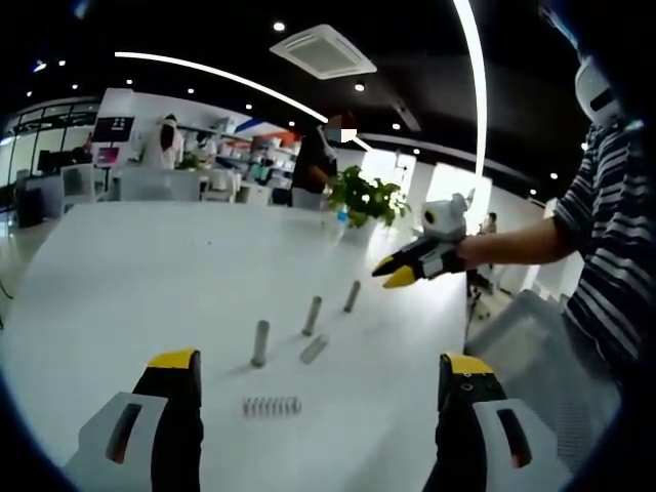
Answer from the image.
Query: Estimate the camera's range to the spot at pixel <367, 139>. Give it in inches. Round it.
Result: Approximately 207 inches.
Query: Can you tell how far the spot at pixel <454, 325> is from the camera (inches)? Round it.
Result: It's roughly 16 inches from the lens.
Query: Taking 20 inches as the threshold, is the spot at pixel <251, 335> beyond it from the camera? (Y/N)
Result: N
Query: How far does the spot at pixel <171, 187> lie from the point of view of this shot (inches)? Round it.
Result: The camera is 35 inches from the spot at pixel <171, 187>.
